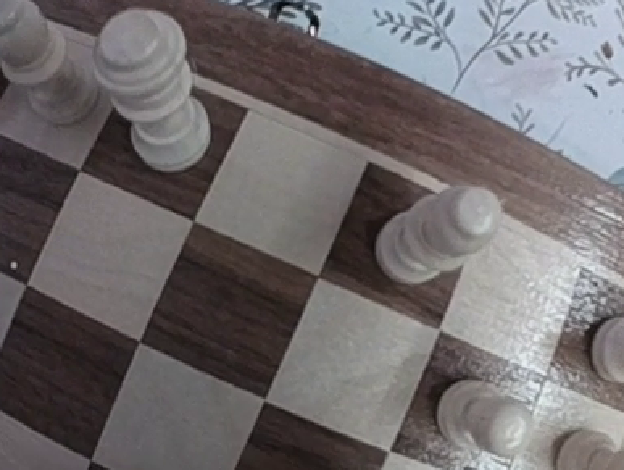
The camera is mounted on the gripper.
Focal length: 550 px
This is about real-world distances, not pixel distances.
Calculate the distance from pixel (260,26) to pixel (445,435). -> 10.7 centimeters
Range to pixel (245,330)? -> 11.9 centimeters
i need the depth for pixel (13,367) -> 11.2 centimeters
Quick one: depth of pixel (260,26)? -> 13.2 centimeters
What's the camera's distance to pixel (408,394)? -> 11.9 centimeters
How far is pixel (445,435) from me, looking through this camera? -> 11.6 centimeters
